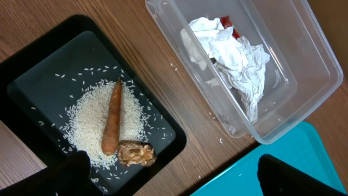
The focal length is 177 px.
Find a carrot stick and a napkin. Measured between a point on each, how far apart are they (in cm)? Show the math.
Carrot stick: pixel (112, 116), depth ≈ 28.7 cm
Napkin: pixel (234, 54), depth ≈ 29.9 cm
Offset in the image plane ≈ 22.6 cm
Depth offset = 29.9 − 28.7 = 1.2 cm
Distance = √(offset in the image plane² + depth offset²) = √(22.6² + 1.2²) = 22.6 cm
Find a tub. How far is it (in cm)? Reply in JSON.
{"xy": [277, 68], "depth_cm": 36.9}
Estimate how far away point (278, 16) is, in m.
0.312
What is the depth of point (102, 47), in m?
0.303
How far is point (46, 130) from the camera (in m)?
0.289
